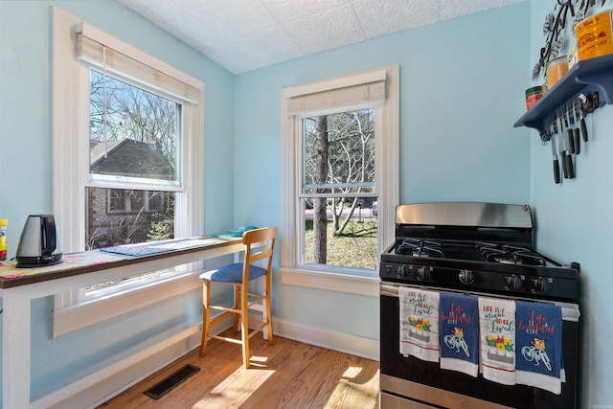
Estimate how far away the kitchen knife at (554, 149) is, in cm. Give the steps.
Edges: (552, 122), (557, 184)
Physical span across the line of sight ≈ 28.8 cm
Apparent span = √((557 − 552)² + (184 − 122)²) = 62 px
Focal length ≈ 270 px
Depth = focal length × physical span / apparent span = 270 × 28.8 / 62 = 125.4 cm
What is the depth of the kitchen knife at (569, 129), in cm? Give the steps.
Edges: (566, 109), (571, 154)
Physical span across the line of sight ≈ 18.6 cm
Apparent span = √((571 − 566)² + (154 − 109)²) = 45 px
Depth = focal length × physical span / apparent span = 270 × 18.6 / 45 = 111.6 cm
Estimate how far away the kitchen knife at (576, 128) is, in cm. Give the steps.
Edges: (574, 106), (578, 154)
Physical span across the line of sight ≈ 19.2 cm
Apparent span = √((578 − 574)² + (154 − 106)²) = 48 px
Depth = focal length × physical span / apparent span = 270 × 19.2 / 48 = 108.0 cm
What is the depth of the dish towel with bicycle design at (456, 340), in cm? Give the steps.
Edges: (459, 294), (459, 371)
Physical span across the line of sight ≈ 33.9 cm
Apparent span = 371 − 294 = 77 px
Depth = focal length × physical span / apparent span = 270 × 33.9 / 77 = 118.9 cm
